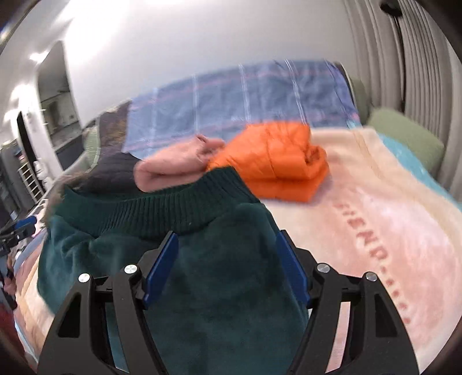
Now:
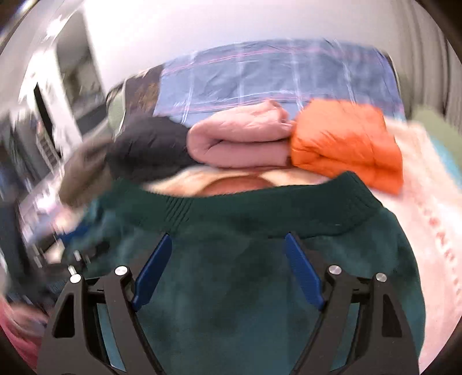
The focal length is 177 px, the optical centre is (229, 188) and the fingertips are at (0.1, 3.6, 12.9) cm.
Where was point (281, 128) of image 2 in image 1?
[198, 160]
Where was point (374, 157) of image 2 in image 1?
[274, 171]
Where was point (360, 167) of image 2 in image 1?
[264, 182]
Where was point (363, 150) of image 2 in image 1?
[262, 167]
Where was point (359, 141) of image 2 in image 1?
[258, 160]
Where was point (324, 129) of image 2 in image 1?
[230, 155]
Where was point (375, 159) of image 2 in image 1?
[275, 173]
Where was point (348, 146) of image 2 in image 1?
[248, 167]
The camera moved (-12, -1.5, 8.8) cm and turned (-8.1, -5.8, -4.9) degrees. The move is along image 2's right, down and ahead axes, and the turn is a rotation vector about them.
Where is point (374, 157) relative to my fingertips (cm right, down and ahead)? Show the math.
Same point in image 1: (274, 171)
Lens distortion: too large to triangulate
Depth by eye ≈ 21.4 cm
Right of the camera ≈ 23.7 cm
Down from the camera ≈ -5.1 cm
Offset = (right, down, depth) - fingertips = (23.7, -5.1, 21.4) - (0.1, 3.6, 12.9) = (23.6, -8.7, 8.5) cm
Between the fingers? no
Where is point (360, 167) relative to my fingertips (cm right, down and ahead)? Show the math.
Same point in image 1: (264, 182)
Lens distortion: too large to triangulate
Depth by eye ≈ 23.9 cm
Right of the camera ≈ 22.2 cm
Down from the camera ≈ -3.7 cm
Offset = (right, down, depth) - fingertips = (22.2, -3.7, 23.9) - (0.1, 3.6, 12.9) = (22.1, -7.3, 11.0) cm
Between the fingers? no
